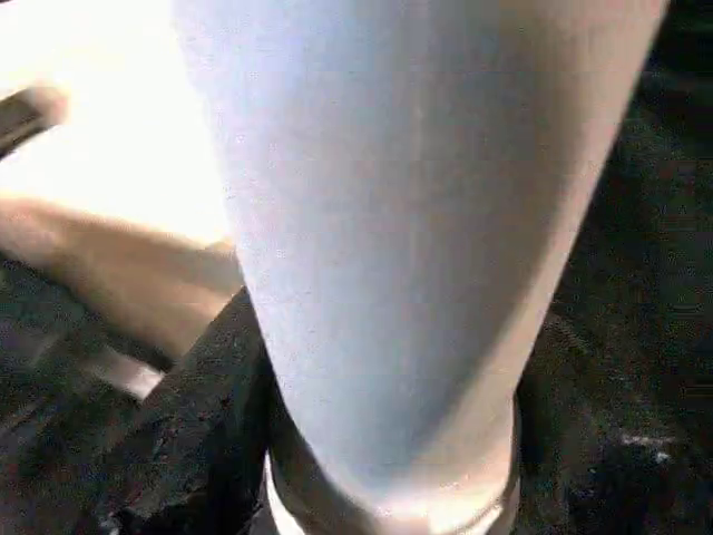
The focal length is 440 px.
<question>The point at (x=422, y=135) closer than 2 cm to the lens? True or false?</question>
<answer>False.</answer>
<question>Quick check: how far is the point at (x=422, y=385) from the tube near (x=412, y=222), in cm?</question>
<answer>2.6 cm.</answer>
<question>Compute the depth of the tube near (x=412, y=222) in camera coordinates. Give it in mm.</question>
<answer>48 mm.</answer>
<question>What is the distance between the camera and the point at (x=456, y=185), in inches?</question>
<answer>1.8 in.</answer>
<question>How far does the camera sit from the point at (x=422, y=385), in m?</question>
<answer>0.062 m.</answer>
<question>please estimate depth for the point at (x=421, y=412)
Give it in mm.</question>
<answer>65 mm.</answer>
